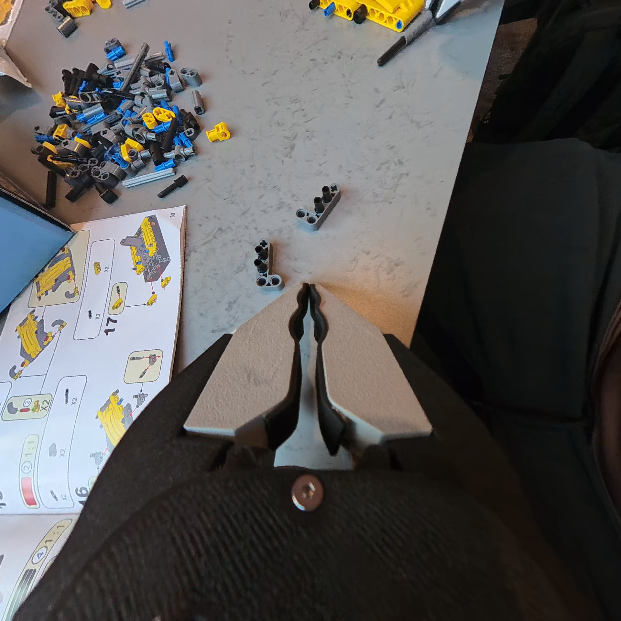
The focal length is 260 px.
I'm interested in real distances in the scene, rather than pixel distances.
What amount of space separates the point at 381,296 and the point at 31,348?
8.67 inches

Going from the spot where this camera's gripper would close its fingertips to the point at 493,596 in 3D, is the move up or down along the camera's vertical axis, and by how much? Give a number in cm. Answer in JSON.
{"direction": "down", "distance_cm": 5.7}

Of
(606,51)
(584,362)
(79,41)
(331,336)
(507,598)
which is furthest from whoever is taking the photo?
(606,51)

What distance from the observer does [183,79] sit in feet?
0.686

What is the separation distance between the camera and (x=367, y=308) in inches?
5.80

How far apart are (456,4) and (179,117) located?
205mm

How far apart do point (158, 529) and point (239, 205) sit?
171mm

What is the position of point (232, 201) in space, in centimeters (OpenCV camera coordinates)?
(-5.3, -7.4, 17.7)

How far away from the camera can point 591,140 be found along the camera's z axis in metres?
0.562

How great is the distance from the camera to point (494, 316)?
9.54 inches

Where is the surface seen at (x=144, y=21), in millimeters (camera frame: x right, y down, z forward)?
(-151, -262, 236)

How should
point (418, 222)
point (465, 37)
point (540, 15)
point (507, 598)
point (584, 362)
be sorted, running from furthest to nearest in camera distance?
point (540, 15) → point (584, 362) → point (465, 37) → point (418, 222) → point (507, 598)

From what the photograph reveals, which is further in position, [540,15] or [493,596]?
[540,15]

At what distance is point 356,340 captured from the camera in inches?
3.66

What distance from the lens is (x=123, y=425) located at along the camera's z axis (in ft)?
0.459

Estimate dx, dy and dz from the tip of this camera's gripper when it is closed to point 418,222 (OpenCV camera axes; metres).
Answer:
(0.065, -0.038, 0.003)

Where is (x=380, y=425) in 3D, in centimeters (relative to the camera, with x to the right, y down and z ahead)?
(1.8, 2.9, 6.6)

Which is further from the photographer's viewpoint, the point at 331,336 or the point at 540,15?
the point at 540,15

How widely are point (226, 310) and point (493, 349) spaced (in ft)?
0.794

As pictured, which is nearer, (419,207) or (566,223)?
(419,207)

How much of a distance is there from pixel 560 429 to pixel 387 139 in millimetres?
254

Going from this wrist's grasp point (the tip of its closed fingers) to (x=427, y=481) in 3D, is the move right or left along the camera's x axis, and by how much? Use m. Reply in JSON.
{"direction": "right", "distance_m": 0.024}

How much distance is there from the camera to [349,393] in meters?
0.074

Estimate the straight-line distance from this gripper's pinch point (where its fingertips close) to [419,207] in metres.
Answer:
0.081

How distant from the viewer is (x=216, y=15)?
8.84 inches

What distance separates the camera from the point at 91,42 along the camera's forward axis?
24.0 centimetres

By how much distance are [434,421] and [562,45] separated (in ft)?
2.655
